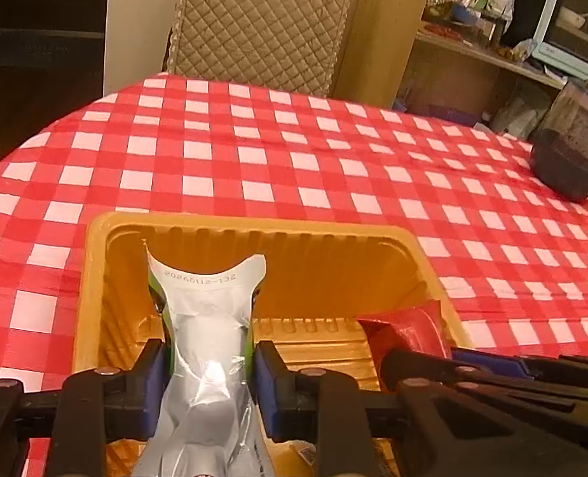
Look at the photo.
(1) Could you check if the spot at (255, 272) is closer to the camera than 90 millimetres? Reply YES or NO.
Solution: NO
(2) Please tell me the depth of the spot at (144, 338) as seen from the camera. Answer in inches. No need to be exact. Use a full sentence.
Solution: The distance from the camera to the spot at (144, 338) is 11 inches.
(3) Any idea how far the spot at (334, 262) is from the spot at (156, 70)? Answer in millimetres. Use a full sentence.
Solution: The spot at (334, 262) and the spot at (156, 70) sit about 1241 millimetres from each other.
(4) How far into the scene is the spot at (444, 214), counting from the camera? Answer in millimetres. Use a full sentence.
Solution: The spot at (444, 214) lies at roughly 489 millimetres from the camera.
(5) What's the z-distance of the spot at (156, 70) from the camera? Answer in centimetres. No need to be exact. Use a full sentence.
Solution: In camera coordinates, the spot at (156, 70) has a depth of 134 centimetres.
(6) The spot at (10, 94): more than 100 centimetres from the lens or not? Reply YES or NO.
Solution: YES
